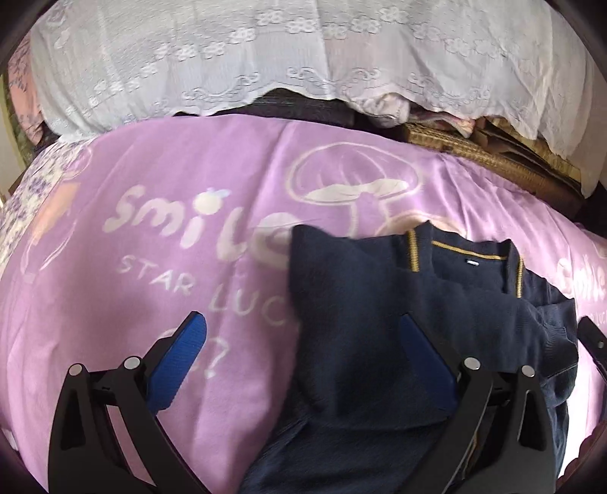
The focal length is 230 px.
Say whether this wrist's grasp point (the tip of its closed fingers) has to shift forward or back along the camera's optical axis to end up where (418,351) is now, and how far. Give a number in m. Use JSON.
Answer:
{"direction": "back", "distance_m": 0.045}

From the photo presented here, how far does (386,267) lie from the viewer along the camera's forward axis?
0.185 meters

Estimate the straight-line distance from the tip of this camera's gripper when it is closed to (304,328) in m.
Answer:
0.029

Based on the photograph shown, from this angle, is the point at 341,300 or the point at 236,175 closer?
the point at 341,300

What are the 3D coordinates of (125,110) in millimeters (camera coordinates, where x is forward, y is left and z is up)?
(380, 442, 347)

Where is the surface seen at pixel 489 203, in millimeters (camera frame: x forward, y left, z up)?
(226, -244, 59)

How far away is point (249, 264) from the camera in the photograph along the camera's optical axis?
0.192m

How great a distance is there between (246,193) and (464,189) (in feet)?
0.885

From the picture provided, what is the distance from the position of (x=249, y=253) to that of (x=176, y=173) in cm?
15.7

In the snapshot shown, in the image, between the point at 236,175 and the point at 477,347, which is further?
the point at 236,175

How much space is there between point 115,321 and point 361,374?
0.197 metres

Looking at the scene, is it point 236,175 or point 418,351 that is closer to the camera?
point 418,351

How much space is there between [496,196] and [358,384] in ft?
1.019

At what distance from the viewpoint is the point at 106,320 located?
0.140m

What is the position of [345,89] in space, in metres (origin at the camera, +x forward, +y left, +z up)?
(0.354, -0.082, 0.295)

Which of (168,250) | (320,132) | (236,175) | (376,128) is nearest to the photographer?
(168,250)

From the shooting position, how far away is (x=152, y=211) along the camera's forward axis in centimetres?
21.4

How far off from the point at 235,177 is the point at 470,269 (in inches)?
10.87

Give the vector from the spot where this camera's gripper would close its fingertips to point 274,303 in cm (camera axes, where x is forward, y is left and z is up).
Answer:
(4.3, 2.0, -0.6)

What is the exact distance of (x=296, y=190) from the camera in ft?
0.805

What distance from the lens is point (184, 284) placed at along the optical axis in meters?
0.177

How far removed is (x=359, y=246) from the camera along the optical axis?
0.646 feet

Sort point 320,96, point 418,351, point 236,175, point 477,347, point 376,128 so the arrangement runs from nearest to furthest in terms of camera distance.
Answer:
point 418,351, point 477,347, point 236,175, point 320,96, point 376,128

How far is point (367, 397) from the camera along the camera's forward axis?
0.122 m

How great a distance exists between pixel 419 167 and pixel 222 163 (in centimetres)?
25.0

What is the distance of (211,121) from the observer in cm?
34.9

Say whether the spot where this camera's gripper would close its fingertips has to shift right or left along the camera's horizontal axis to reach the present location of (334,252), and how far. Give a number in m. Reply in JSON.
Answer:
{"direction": "right", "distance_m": 0.027}
